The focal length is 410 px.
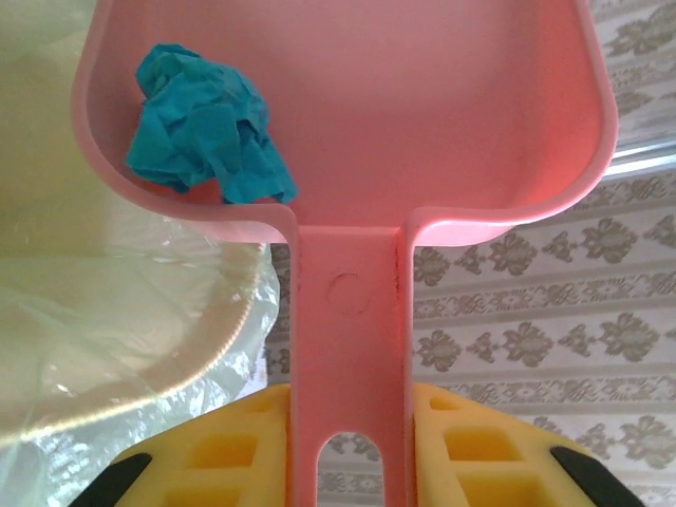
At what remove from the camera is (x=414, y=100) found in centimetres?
12.8

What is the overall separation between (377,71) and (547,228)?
0.598m

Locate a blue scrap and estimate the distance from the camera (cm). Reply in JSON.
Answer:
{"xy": [206, 132], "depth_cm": 9.2}

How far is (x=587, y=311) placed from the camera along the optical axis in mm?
604

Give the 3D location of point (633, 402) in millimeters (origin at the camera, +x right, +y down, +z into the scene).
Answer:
(407, 208, 568)

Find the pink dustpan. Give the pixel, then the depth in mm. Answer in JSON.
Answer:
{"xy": [444, 116], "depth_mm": 127}

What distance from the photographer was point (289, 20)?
5.12 inches

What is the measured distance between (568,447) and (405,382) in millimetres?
29

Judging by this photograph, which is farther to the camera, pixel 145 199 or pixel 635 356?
pixel 635 356

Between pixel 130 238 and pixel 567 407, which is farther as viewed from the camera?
pixel 567 407

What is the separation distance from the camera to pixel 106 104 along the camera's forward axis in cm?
10.0

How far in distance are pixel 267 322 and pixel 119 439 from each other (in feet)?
0.275

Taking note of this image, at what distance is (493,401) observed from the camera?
2.084 ft

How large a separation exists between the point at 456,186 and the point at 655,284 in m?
0.614

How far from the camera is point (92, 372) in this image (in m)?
0.127

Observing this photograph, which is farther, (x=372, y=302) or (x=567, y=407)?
(x=567, y=407)

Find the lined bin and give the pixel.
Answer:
(95, 275)

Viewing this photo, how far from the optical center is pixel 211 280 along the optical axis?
7.53 inches

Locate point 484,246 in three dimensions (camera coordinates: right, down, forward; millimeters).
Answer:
(234, -12, 673)

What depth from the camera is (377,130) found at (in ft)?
0.412
